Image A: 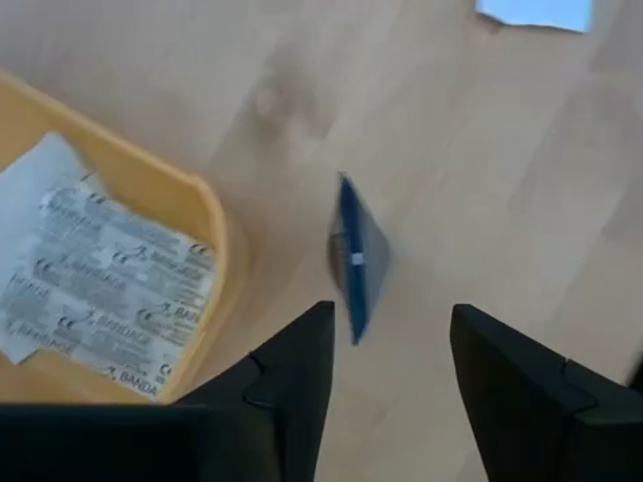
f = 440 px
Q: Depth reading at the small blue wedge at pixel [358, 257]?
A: Approx. 13.0 cm.
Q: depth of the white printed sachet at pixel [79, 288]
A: Approx. 22.6 cm.
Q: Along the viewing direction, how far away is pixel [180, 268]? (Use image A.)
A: Approx. 22.4 cm.
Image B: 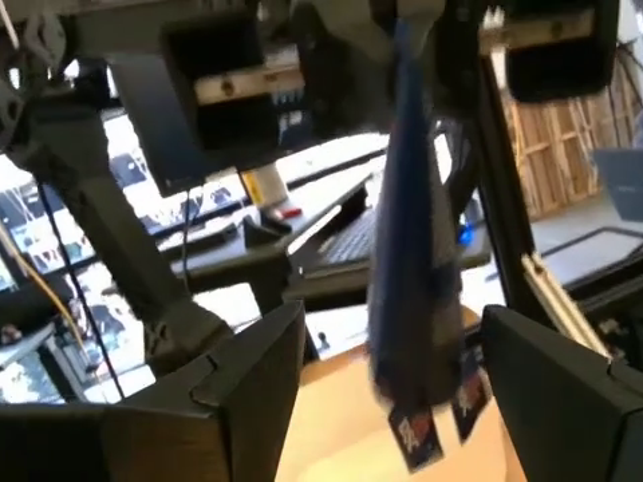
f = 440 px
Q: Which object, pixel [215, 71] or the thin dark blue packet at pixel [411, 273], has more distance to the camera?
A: Pixel [215, 71].
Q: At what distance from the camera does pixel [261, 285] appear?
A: Approx. 77.5 cm.
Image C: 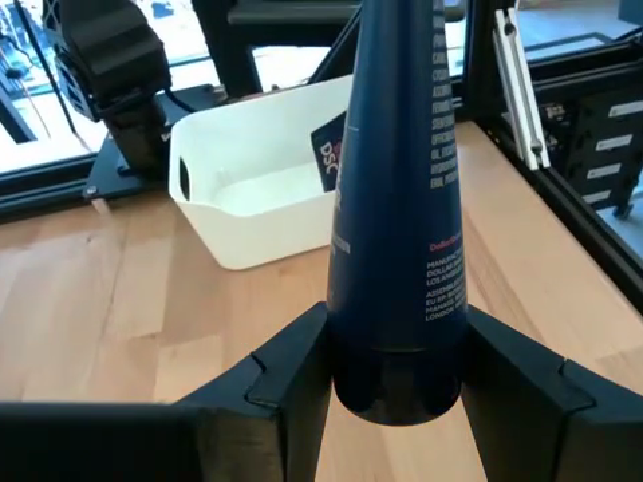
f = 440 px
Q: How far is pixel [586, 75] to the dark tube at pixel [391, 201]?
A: Approx. 51.5 cm.
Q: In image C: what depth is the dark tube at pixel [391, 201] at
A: Approx. 7.5 cm.
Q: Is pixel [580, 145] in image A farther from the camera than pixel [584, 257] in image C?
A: No.
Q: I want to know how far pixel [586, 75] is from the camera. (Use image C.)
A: Approx. 46.5 cm.
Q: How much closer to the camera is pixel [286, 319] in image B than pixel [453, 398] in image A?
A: 12.2 cm.
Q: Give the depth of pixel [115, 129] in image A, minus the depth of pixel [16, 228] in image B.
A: -260.3 cm.
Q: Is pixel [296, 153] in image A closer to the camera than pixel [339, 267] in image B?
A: Yes.
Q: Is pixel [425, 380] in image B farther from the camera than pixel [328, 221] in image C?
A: No.
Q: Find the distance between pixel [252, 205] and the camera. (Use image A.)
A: Approx. 22.3 cm.
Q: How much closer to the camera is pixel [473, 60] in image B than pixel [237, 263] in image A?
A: 4.7 cm.
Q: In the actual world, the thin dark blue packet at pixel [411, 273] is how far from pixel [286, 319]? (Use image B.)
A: Approx. 3.7 cm.
